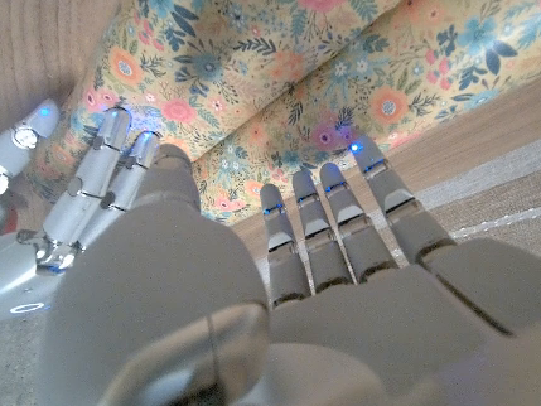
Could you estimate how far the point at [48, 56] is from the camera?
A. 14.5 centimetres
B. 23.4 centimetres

B. 23.4 centimetres

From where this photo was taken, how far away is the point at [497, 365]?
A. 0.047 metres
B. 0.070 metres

A. 0.047 metres

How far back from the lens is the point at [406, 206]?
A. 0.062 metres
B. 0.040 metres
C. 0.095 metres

C. 0.095 metres

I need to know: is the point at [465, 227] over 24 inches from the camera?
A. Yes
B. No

B. No

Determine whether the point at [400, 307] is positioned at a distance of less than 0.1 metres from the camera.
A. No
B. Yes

B. Yes

